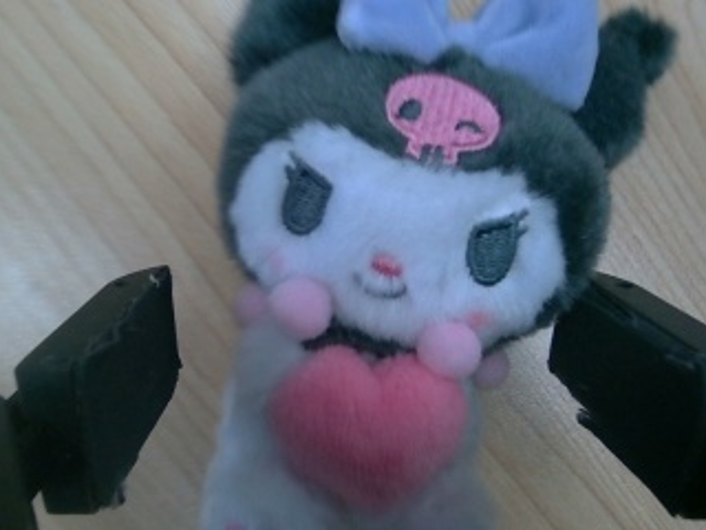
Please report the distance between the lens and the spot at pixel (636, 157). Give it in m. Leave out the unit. 0.13
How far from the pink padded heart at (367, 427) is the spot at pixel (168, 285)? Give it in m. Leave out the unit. 0.05
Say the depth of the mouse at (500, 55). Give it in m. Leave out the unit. No mouse visible
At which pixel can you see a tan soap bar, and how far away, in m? Can't see any tan soap bar
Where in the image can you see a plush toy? (407, 299)
